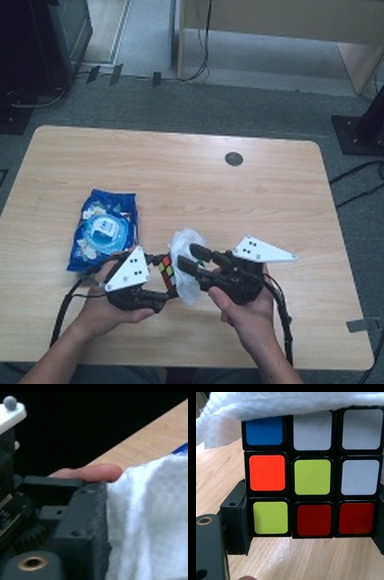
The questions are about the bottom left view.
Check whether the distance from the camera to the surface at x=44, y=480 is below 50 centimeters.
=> yes
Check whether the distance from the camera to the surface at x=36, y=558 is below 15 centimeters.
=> yes
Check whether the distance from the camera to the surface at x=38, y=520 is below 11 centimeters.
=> no
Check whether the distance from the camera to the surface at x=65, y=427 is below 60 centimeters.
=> no
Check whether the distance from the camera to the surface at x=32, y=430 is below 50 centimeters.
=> no
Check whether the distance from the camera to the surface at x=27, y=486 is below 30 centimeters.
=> yes
